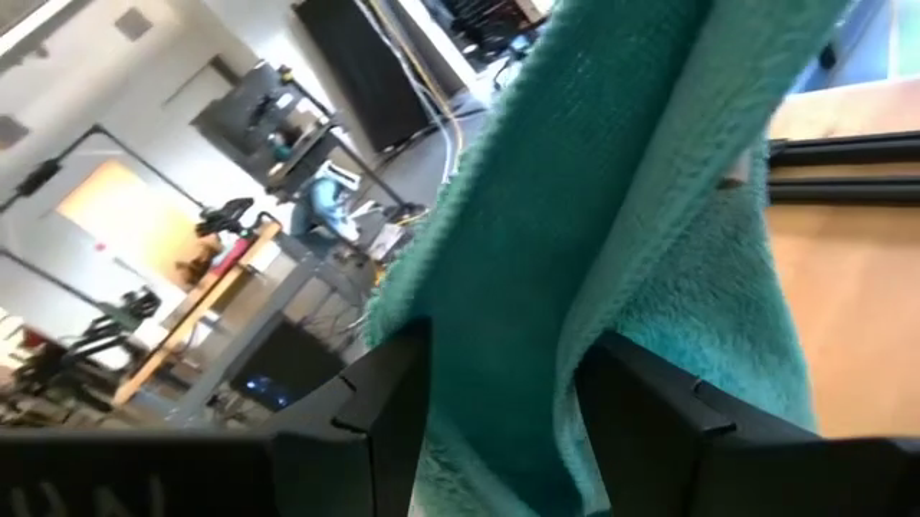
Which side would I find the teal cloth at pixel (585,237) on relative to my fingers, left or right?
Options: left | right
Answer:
right
